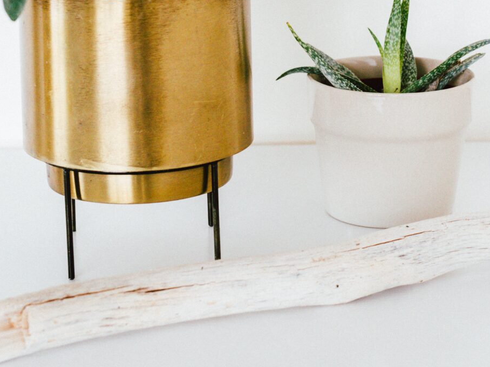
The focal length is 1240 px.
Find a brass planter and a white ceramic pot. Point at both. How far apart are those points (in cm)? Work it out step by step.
Brass planter: pixel (137, 70), depth ~ 82.7 cm
White ceramic pot: pixel (388, 148), depth ~ 93.4 cm
Offset in the image plane ~ 17.5 cm
Depth offset = 93.4 - 82.7 = 10.7 cm
Straight-line distance = sqrt(offset in the image plane**2 + depth offset**2) = sqrt(17.5**2 + 10.7**2) = 20.5 cm
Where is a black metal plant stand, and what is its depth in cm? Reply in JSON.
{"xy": [76, 192], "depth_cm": 86.5}
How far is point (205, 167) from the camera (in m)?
0.873
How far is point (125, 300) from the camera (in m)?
0.789
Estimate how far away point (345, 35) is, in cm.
115.2
